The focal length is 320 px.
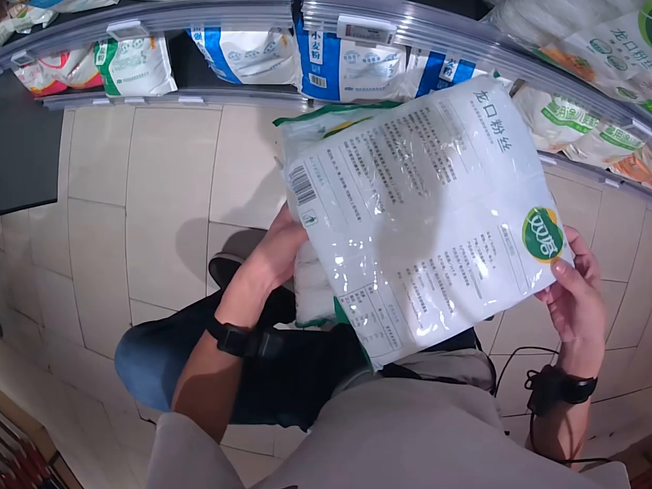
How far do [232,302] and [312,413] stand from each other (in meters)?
0.249

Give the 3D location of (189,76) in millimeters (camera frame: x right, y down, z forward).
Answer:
(-323, -378, 619)

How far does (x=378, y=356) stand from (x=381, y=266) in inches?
3.90

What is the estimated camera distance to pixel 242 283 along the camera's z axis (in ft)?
1.288

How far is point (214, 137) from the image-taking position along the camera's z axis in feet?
2.562

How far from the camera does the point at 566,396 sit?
0.967 ft

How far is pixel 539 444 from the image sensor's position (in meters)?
0.307

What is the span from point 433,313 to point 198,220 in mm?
710

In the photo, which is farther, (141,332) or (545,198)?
(141,332)

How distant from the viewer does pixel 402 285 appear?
0.308 metres

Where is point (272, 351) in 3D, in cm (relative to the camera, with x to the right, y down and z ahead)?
(-7.3, 14.2, 40.9)

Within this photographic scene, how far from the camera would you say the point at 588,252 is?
299 millimetres

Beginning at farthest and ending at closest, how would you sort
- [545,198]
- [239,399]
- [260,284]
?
[239,399] > [260,284] > [545,198]

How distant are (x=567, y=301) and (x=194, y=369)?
469 mm

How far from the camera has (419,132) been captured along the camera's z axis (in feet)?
0.949

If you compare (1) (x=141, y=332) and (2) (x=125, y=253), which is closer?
(1) (x=141, y=332)

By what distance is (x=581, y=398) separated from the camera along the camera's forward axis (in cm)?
28.3

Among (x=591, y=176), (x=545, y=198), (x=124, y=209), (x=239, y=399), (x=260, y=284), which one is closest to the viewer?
(x=545, y=198)

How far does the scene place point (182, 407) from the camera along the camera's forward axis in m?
0.339

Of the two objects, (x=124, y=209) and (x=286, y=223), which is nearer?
(x=286, y=223)

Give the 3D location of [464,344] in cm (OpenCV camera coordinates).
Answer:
(24.4, 18.1, 52.0)

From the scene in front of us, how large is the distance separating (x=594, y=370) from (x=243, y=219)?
821mm

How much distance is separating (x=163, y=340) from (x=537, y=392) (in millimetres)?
513
